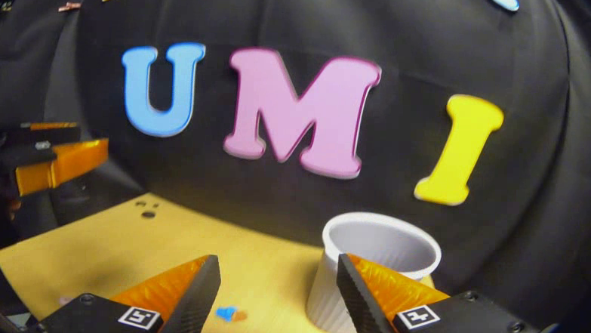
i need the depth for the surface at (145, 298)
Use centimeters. Roughly 8.0 cm
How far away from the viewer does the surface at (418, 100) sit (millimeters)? Roughly 489 mm
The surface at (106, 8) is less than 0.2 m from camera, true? No
